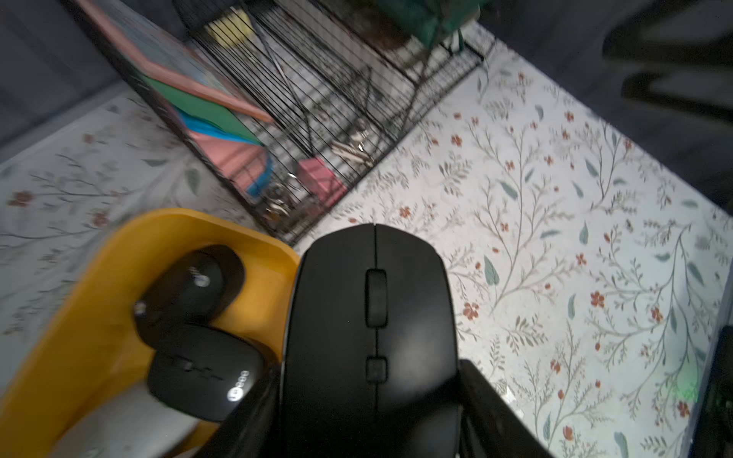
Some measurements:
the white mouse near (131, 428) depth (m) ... 0.18
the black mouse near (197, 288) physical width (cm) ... 6
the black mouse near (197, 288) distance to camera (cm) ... 22
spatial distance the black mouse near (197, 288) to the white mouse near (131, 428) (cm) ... 9
